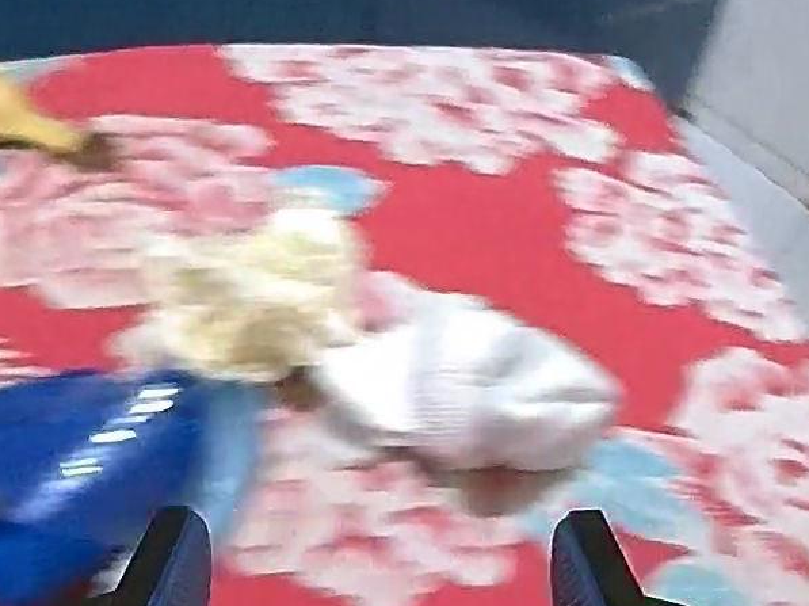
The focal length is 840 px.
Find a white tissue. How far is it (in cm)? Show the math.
Location: (455, 384)
Edges: (431, 459), (502, 312)
Span in the image = sqrt((502 - 431)**2 + (459 - 312)**2) = 163 px
True span ~ 4.4 cm
Distance = focal length * true span / span in the image = 840 * 4.4 / 163 = 22.7 cm
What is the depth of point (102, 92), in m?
0.35
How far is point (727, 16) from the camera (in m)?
1.27
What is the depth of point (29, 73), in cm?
35.4
